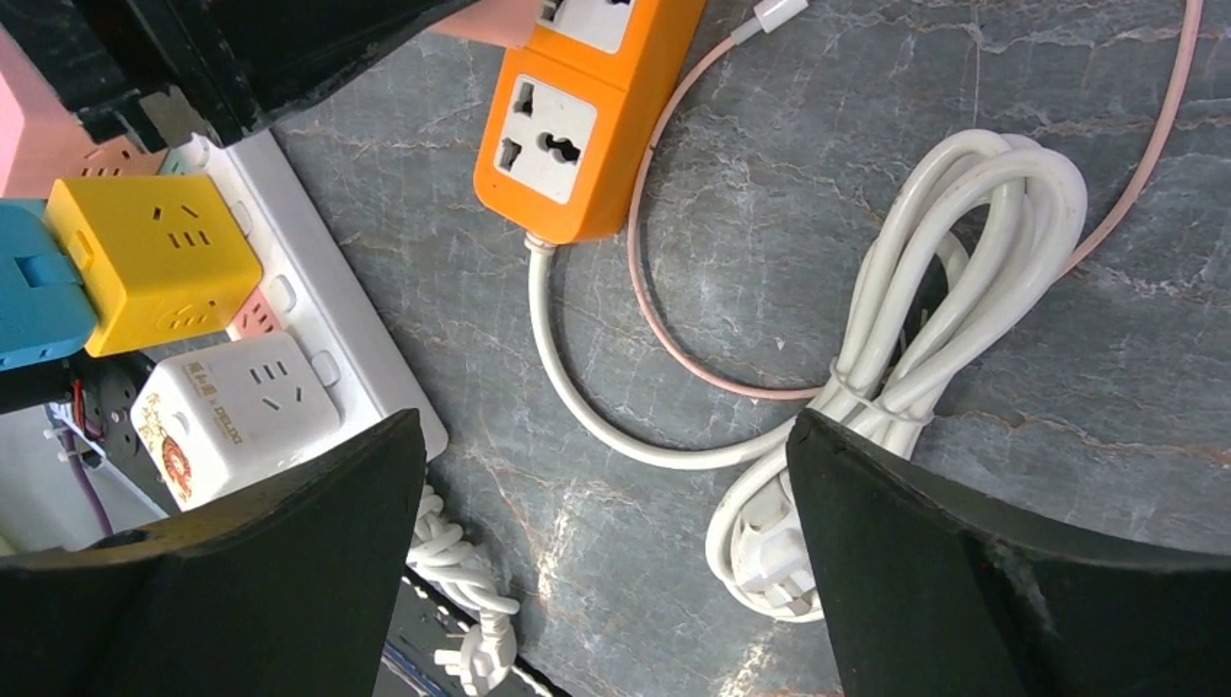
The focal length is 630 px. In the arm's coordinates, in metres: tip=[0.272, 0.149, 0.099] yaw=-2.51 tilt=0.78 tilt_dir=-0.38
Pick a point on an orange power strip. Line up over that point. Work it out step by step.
Orange power strip: pixel (581, 116)
Spot straight below the gripper: (726, 339)
Offset right in the image ≈ -0.041 m
Offset up in the image ≈ 0.076 m
Image right, in the arm's axes = (cos(yaw), sin(yaw)) = (cos(-2.51), sin(-2.51)) = (-0.807, -0.590)
Image up, in the arm's axes = (-sin(yaw), cos(yaw)) = (0.590, -0.807)
Move = offset right · image right + offset up · image up = -0.041 · (-0.807, -0.590) + 0.076 · (0.590, -0.807) = (0.078, -0.037) m
Goal = tip + move = (0.272, 0.149) + (0.078, -0.037) = (0.350, 0.112) m
Distance to move = √(0.078² + (-0.037)²) = 0.086 m
Lined up already (within 0.02 m)? 0.086 ≥ 0.02, so no
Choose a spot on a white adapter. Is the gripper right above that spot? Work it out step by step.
White adapter: pixel (232, 414)
Spot straight below the gripper: (726, 339)
Offset right in the image ≈ -0.186 m
Offset up in the image ≈ -0.036 m
Image right, in the arm's axes = (cos(yaw), sin(yaw)) = (cos(-2.51), sin(-2.51)) = (-0.807, -0.590)
Image up, in the arm's axes = (-sin(yaw), cos(yaw)) = (0.590, -0.807)
Move = offset right · image right + offset up · image up = -0.186 · (-0.807, -0.590) + (-0.036) · (0.590, -0.807) = (0.129, 0.139) m
Goal = tip + move = (0.272, 0.149) + (0.129, 0.139) = (0.401, 0.288) m
Distance to move = √(0.129² + 0.139²) = 0.190 m
Lined up (within 0.02 m)? 0.190 ≥ 0.02, so no
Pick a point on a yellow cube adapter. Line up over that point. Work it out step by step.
Yellow cube adapter: pixel (153, 254)
Spot straight below the gripper: (726, 339)
Offset right in the image ≈ -0.230 m
Offset up in the image ≈ 0.028 m
Image right, in the arm's axes = (cos(yaw), sin(yaw)) = (cos(-2.51), sin(-2.51)) = (-0.807, -0.590)
Image up, in the arm's axes = (-sin(yaw), cos(yaw)) = (0.590, -0.807)
Move = offset right · image right + offset up · image up = -0.230 · (-0.807, -0.590) + 0.028 · (0.590, -0.807) = (0.202, 0.113) m
Goal = tip + move = (0.272, 0.149) + (0.202, 0.113) = (0.474, 0.262) m
Distance to move = √(0.202² + 0.113²) = 0.231 m
Lined up already (within 0.02 m)? 0.231 ≥ 0.02, so no
